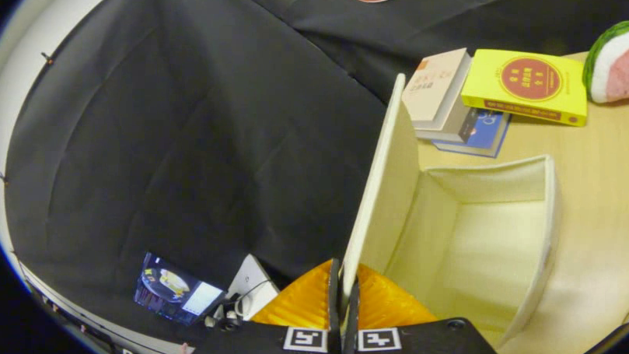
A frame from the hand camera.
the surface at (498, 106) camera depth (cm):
38
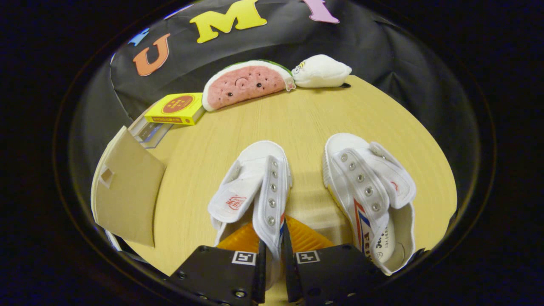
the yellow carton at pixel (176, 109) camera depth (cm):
36
